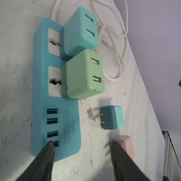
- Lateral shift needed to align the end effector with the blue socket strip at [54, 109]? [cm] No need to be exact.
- left: 3 centimetres
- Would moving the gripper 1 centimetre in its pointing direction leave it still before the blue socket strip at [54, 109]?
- yep
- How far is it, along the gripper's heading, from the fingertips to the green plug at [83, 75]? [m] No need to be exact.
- around 0.03 metres
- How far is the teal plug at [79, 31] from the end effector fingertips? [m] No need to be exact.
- around 0.10 metres
